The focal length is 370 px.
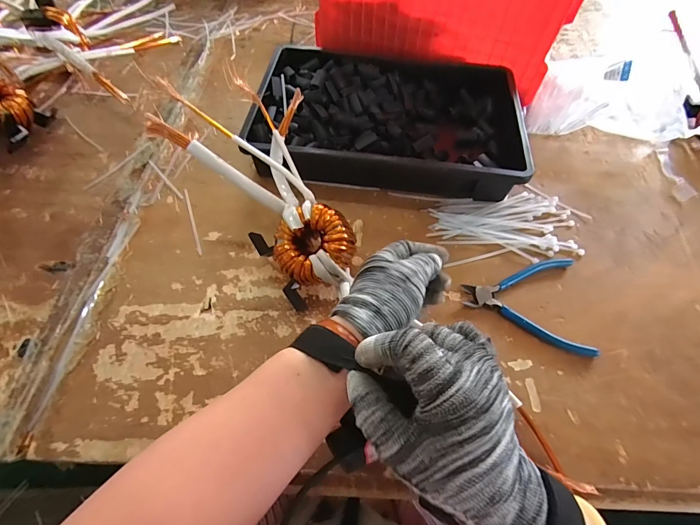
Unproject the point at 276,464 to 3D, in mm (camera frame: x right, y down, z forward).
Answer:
(-48, 131, 233)

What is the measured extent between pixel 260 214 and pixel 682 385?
506 mm

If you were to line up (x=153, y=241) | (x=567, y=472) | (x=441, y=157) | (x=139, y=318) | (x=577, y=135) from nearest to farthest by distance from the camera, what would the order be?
(x=567, y=472), (x=139, y=318), (x=153, y=241), (x=441, y=157), (x=577, y=135)

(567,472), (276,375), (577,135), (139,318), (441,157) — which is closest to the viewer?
(276,375)

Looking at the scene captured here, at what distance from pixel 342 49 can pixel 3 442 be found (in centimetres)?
70.0

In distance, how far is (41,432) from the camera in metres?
0.328

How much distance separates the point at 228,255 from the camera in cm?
44.0

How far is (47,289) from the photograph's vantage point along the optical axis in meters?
0.397

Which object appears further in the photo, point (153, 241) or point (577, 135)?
point (577, 135)

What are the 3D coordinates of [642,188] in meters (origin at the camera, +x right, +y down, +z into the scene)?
(0.419, -0.106, 0.530)

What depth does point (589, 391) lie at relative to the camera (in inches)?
14.64

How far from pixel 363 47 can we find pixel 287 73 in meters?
0.168

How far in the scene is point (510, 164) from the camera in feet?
1.672

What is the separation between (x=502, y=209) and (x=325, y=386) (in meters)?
0.368

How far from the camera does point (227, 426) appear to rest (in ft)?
0.739

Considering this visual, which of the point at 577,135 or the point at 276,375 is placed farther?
the point at 577,135

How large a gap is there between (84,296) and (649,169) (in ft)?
2.533

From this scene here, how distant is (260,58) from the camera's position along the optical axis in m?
0.664

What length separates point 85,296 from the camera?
39.7cm

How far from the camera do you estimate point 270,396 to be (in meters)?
0.238

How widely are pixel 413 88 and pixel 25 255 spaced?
0.568 metres

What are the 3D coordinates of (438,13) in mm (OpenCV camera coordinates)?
(132, -371, 552)

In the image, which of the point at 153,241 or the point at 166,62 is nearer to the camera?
the point at 153,241
